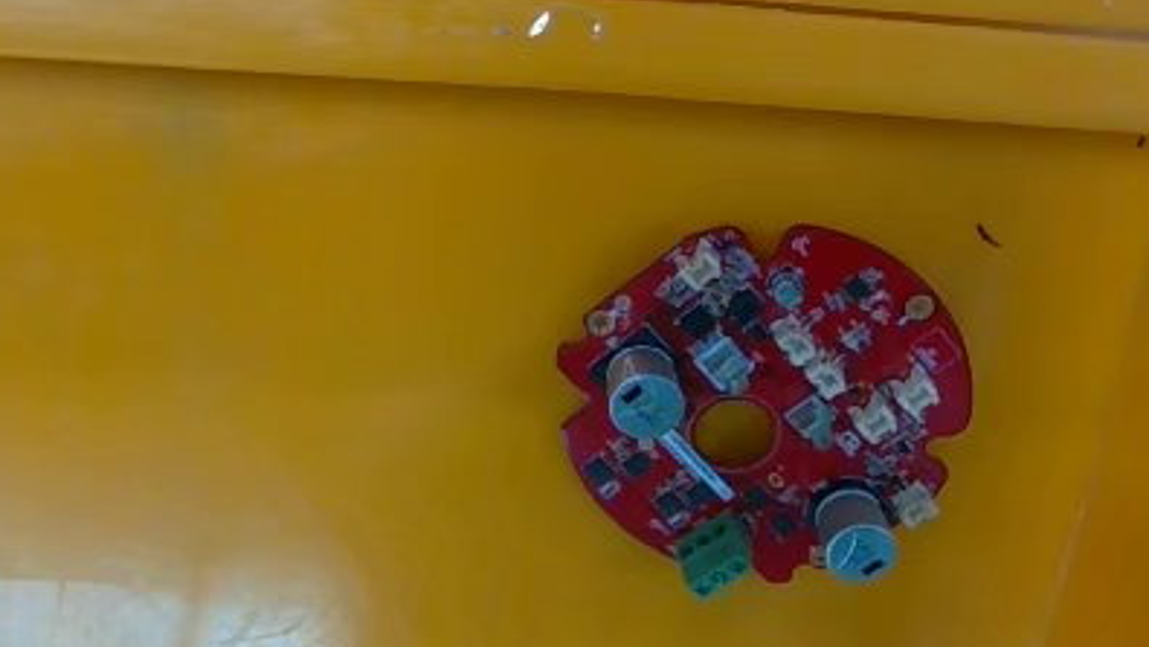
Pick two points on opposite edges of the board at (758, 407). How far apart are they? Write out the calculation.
Physical size ≈ 9.2 cm
Opposite edges: (565, 425), (972, 388)
Size in the image = √((972 − 565)² + (425 − 388)²) = 409 px
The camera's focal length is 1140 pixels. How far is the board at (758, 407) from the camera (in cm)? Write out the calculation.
Depth = focal length × physical size ÷ size in the image = 1140 × 9.2 ÷ 409 = 25.6 cm
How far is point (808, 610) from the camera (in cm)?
29.3
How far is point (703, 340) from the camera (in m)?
0.255
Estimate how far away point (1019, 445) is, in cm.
27.9
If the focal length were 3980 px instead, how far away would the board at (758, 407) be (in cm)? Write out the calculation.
Depth = focal length × physical size ÷ size in the image = 3980 × 9.2 ÷ 409 = 89.5 cm
